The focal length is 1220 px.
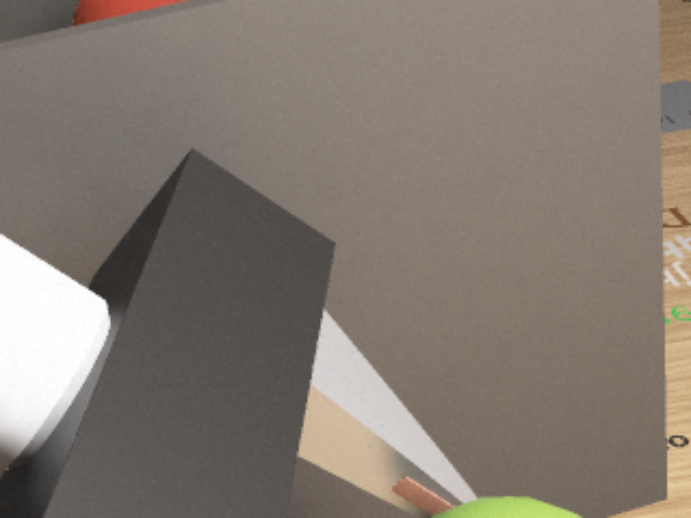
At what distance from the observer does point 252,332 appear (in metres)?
0.271

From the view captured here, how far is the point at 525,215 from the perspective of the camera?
1.315 ft

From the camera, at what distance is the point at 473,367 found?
41.9 cm

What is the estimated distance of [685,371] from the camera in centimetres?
54.3

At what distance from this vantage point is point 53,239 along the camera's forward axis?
0.351 meters

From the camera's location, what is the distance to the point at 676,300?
596 mm

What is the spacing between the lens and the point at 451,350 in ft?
1.355

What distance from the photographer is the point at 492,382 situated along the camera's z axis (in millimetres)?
424
